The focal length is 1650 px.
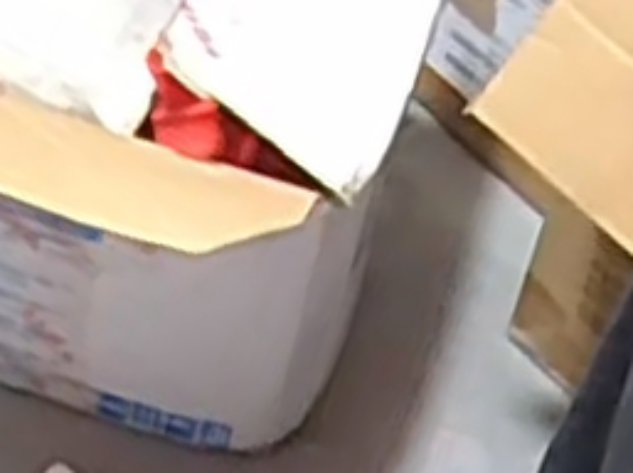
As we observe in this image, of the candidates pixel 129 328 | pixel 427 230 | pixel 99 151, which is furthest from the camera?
pixel 427 230

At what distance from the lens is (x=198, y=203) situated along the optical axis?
2.085 feet

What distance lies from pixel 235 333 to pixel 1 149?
0.160 m

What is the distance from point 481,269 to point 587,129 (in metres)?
0.236

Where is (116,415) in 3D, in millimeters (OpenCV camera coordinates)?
(-94, 84, 776)

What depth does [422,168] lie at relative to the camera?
38.19 inches

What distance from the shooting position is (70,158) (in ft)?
2.096

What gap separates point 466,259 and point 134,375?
0.824ft

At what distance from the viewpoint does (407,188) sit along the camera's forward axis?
3.144 feet

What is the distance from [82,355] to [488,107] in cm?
21.5

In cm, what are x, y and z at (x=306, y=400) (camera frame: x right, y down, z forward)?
(-0.5, 7.6, 78.0)

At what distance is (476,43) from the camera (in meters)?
0.955

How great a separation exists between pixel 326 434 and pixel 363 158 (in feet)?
0.559

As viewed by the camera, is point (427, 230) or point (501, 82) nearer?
point (501, 82)

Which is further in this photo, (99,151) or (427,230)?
(427,230)

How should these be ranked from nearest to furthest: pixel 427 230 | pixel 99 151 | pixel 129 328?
pixel 99 151 < pixel 129 328 < pixel 427 230

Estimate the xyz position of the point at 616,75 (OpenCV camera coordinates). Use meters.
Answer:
(0.124, -0.067, 0.695)

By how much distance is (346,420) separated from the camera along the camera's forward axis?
2.692ft

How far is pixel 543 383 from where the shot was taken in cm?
86.4

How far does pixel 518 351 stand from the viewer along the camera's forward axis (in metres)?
0.871

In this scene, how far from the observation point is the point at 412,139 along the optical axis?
0.988 meters

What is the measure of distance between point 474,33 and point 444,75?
0.157 feet

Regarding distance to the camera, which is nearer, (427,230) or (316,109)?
(316,109)
